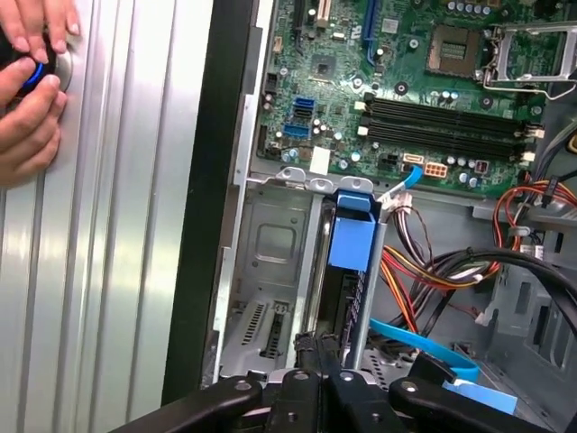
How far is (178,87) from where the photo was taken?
1.140 feet

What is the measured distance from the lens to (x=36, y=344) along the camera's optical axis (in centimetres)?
37.5

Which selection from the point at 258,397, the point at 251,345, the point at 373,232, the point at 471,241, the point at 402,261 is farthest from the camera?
the point at 471,241

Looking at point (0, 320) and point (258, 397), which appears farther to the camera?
point (0, 320)

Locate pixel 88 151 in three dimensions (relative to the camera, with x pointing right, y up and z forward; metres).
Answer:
(-0.201, 0.070, 0.356)

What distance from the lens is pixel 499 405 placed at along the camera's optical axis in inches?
5.82

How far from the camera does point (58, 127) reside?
350 mm

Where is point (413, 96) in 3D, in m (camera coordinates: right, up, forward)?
(0.112, 0.112, 0.318)

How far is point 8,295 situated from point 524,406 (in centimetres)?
48.7

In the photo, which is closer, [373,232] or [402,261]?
[373,232]

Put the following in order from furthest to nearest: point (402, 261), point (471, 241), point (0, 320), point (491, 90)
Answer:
point (0, 320) → point (471, 241) → point (491, 90) → point (402, 261)

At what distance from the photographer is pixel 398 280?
10.95 inches

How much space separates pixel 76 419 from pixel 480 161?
486mm

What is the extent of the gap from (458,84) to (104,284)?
0.394 meters

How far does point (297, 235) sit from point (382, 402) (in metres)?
0.259

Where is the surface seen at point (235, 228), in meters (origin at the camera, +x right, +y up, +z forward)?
(-0.027, -0.004, 0.183)

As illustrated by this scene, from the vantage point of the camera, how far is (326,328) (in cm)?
19.9

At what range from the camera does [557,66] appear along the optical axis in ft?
0.967

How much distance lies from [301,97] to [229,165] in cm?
17.5

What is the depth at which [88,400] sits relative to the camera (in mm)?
379

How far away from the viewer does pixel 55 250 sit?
366 mm

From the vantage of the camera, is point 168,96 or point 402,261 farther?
point 168,96

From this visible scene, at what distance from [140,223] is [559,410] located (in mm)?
382
